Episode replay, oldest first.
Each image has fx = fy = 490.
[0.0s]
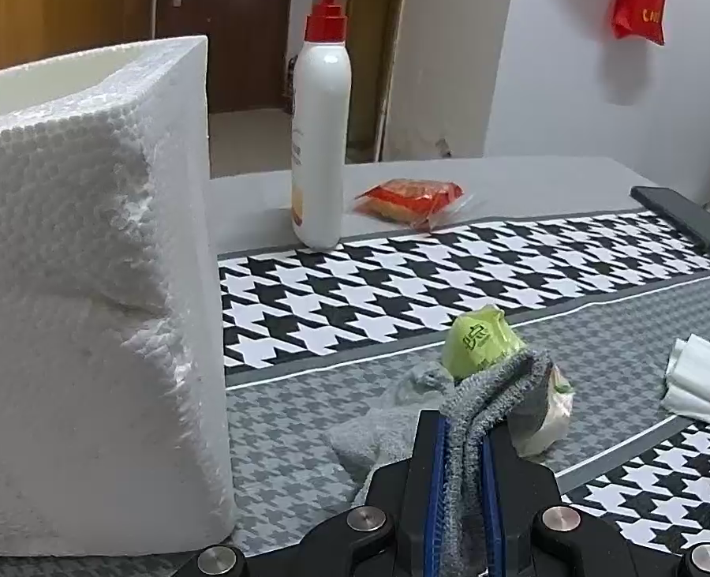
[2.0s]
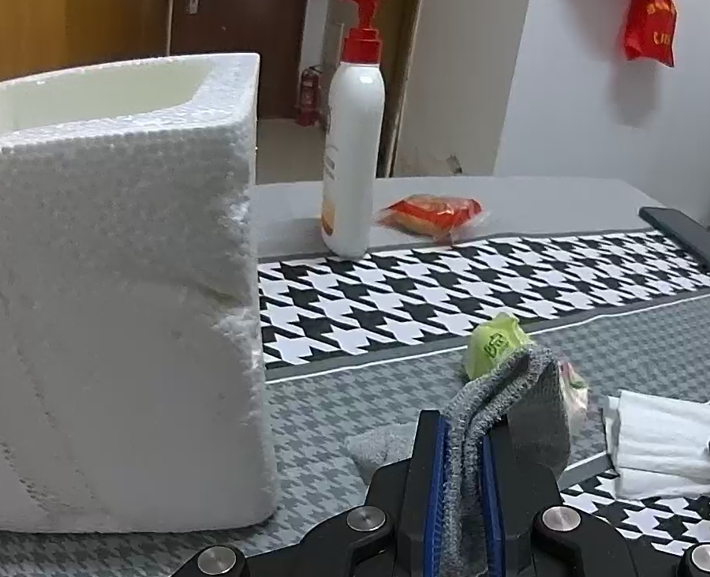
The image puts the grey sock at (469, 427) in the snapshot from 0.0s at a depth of 10.7 cm.
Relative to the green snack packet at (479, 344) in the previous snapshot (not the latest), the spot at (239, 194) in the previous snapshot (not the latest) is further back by 21.7 cm.
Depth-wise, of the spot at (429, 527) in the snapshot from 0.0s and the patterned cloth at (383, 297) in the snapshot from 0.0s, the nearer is the spot at (429, 527) in the snapshot from 0.0s.
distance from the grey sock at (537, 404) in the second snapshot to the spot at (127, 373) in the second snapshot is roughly 11.4 cm
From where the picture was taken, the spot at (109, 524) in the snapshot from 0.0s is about 14.4 cm away.
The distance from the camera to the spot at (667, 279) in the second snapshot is 38.6 cm.
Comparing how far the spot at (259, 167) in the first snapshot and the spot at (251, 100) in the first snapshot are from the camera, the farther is the spot at (251, 100) in the first snapshot.
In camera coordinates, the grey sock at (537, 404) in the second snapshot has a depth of 10.8 cm.
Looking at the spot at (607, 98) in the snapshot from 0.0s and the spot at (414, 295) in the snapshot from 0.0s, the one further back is the spot at (607, 98) in the snapshot from 0.0s.
